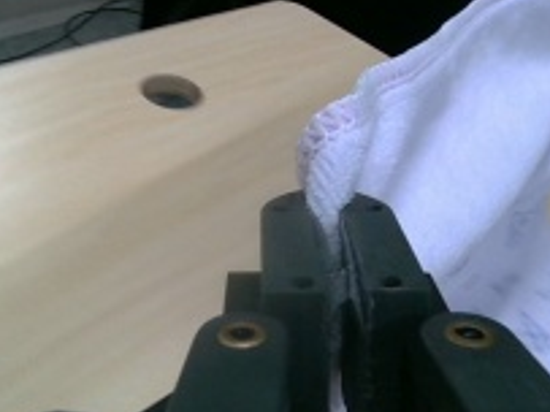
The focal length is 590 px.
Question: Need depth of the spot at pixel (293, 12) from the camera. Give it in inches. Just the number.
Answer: 25.1

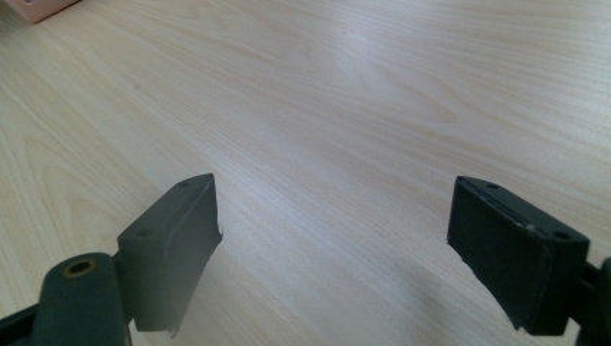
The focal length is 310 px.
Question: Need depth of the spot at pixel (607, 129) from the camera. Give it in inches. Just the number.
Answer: 6.1

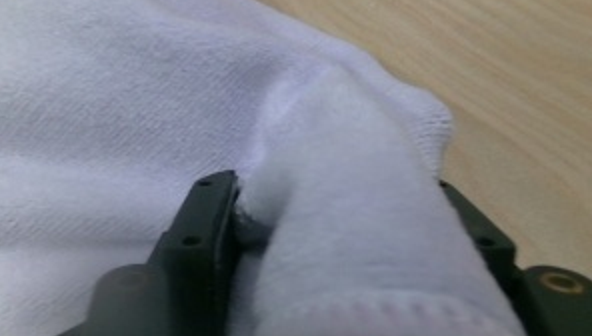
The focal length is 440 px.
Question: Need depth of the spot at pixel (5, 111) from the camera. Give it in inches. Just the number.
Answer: 4.6

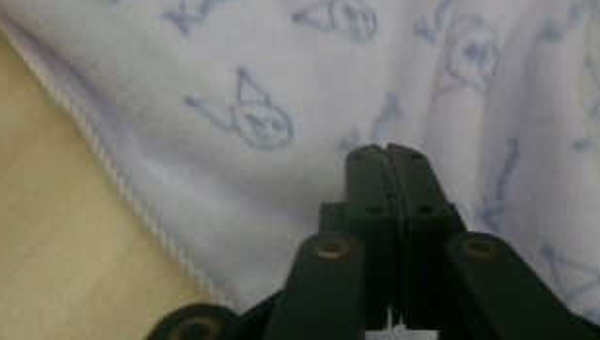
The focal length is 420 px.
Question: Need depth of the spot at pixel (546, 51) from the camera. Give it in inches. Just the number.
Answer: 6.1

